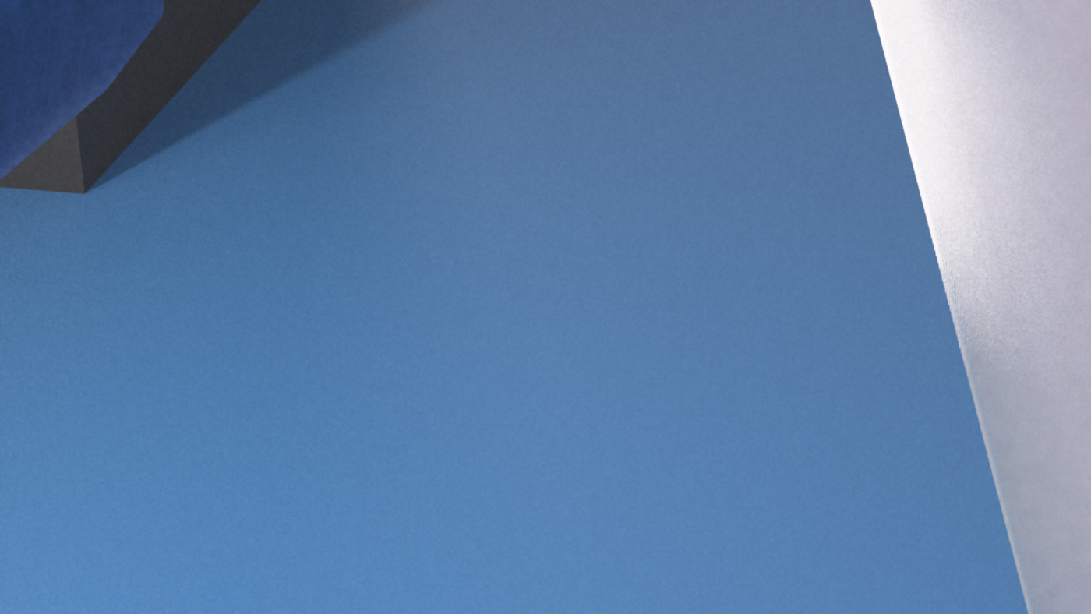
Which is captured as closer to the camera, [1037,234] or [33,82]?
[33,82]

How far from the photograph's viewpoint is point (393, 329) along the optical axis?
3.440 ft

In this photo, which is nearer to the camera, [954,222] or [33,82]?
[33,82]

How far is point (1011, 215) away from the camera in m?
0.391

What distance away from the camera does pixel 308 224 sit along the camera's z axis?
1.145 m

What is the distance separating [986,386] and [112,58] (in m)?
0.160

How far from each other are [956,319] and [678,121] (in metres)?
0.832

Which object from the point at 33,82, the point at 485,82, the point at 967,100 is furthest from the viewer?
the point at 485,82

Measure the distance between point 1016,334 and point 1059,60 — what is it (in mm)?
51

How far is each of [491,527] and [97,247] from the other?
1.023 ft

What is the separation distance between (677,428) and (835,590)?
0.127m

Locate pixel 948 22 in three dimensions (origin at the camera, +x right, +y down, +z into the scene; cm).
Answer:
(6.4, -4.5, 38.0)

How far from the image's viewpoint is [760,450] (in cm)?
95.3

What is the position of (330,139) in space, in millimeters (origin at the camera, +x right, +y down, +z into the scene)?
(-111, -87, 1236)

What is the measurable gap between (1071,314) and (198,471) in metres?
0.597

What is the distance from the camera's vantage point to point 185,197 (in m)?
1.174

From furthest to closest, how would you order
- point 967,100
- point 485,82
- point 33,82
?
point 485,82 > point 967,100 > point 33,82

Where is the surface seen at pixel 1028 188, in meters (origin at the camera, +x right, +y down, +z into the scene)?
(0.078, -0.019, 0.387)

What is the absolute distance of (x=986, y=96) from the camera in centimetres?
38.3

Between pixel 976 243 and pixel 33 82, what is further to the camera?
pixel 976 243

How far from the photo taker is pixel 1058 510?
415mm

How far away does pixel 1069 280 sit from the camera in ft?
1.283

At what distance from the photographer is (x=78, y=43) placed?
349 mm
